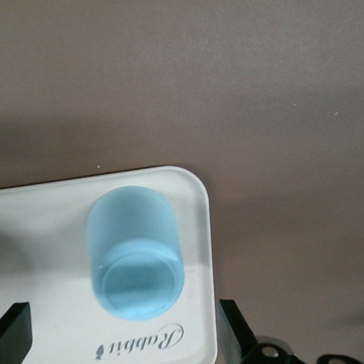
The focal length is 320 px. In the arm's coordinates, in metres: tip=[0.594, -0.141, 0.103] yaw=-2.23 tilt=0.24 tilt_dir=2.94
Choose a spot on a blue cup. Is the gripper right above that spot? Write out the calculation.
Blue cup: pixel (135, 252)
Going straight down, the gripper lands at: (124, 283)
Error right in the picture ≈ 0.006 m
Error up in the picture ≈ 0.018 m
Picture right, in the arm's axes = (cos(yaw), sin(yaw)) = (cos(-2.23), sin(-2.23)) = (-0.612, -0.790)
Picture up, in the arm's axes = (-sin(yaw), cos(yaw)) = (0.790, -0.612)
Move = error right * picture right + error up * picture up = 0.006 * (-0.612, -0.790) + 0.018 * (0.790, -0.612) = (0.011, -0.016) m
New position = tip + move = (0.594, -0.141) + (0.011, -0.016) = (0.605, -0.157) m
Length of the move = sqrt(0.011^2 + (-0.016)^2) = 0.019 m
Lined up (within 0.02 m)? 0.019 < 0.02, so yes
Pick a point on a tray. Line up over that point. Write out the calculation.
Tray: pixel (45, 224)
Going straight down, the gripper lands at: (124, 283)
Error right in the picture ≈ -0.061 m
Error up in the picture ≈ 0.004 m
Picture right, in the arm's axes = (cos(yaw), sin(yaw)) = (cos(-2.23), sin(-2.23)) = (-0.612, -0.790)
Picture up, in the arm's axes = (-sin(yaw), cos(yaw)) = (0.790, -0.612)
Move = error right * picture right + error up * picture up = -0.061 * (-0.612, -0.790) + 0.004 * (0.790, -0.612) = (0.040, 0.046) m
New position = tip + move = (0.594, -0.141) + (0.040, 0.046) = (0.634, -0.095) m
Length of the move = sqrt(0.040^2 + 0.046^2) = 0.061 m
Lined up before the move (within 0.02 m)? 0.061 >= 0.02, so no
